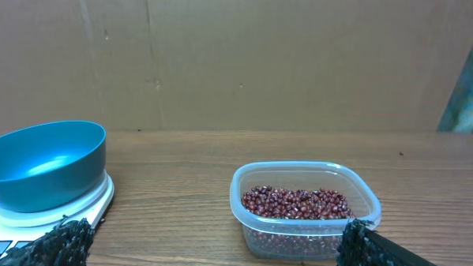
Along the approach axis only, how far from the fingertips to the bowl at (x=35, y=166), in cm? Something like 27.4 cm.
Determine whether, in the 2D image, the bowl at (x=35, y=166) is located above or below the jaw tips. The bowl at (x=35, y=166) appears above the jaw tips in the 2D image.
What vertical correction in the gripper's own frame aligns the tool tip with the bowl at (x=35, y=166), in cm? The TCP, moving up or down in the tool frame to center on the bowl at (x=35, y=166), needs to go 13.3 cm down.
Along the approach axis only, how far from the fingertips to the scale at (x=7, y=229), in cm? Something like 16.8 cm.
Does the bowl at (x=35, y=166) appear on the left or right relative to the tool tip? Confirmed: left.
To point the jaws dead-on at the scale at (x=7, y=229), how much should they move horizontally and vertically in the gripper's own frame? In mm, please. To line the gripper up with the scale at (x=7, y=229) in its own frame, it should move 264 mm to the left and 161 mm down.
